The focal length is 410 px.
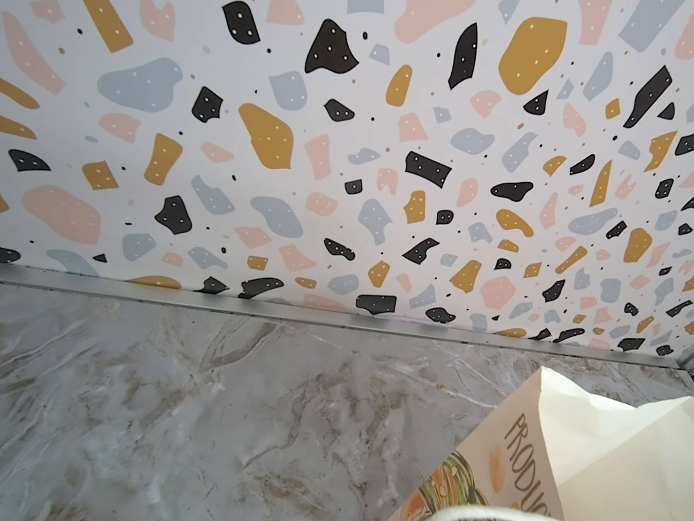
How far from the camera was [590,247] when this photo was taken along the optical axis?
0.53 meters

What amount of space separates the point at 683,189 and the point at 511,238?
0.763 feet

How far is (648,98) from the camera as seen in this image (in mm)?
408

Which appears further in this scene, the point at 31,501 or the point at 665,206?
the point at 665,206

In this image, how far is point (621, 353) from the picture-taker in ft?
2.20

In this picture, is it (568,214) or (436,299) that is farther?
(436,299)

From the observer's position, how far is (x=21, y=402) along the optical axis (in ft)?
1.25

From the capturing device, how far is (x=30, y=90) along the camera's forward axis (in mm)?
395

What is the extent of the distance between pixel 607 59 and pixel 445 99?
0.16 meters

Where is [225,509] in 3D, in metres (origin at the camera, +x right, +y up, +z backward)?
(-0.099, -0.194, -0.346)

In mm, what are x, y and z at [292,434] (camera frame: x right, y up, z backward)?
(-51, -161, -407)

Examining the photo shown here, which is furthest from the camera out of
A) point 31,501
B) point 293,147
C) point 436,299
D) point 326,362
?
point 436,299

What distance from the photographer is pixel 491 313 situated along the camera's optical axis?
1.974 ft

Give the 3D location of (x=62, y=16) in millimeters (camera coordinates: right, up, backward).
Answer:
(-196, 159, -364)

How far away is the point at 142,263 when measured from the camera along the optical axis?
0.51m

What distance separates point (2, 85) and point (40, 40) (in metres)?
0.05

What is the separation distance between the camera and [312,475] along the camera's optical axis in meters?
0.38

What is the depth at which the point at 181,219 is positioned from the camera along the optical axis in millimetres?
474

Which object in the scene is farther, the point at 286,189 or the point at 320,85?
the point at 286,189

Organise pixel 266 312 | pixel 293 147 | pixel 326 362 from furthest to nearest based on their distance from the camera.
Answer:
1. pixel 266 312
2. pixel 326 362
3. pixel 293 147

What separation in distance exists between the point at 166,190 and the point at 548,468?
16.67 inches

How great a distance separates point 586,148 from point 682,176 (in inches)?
6.11

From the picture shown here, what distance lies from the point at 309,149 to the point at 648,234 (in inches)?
18.34
